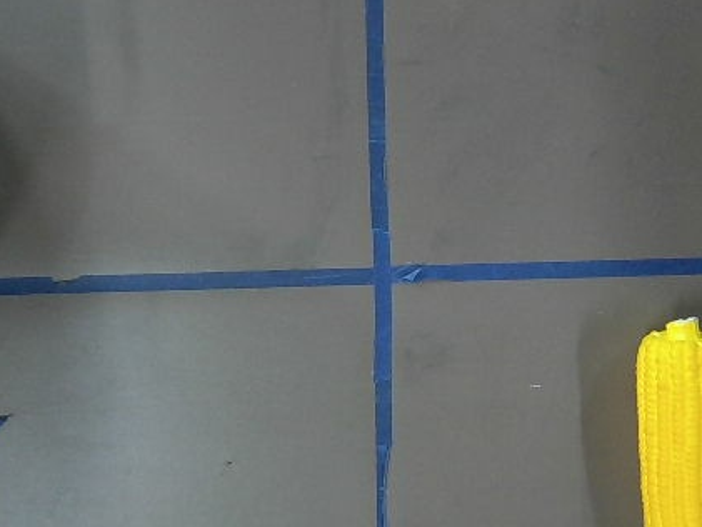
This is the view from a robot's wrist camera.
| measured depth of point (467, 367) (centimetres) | 44.8 |
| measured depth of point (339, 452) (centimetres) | 45.0 |
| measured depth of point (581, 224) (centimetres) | 44.5 |
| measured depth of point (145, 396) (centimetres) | 44.6 |
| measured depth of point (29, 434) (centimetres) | 44.6 |
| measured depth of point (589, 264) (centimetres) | 44.6 |
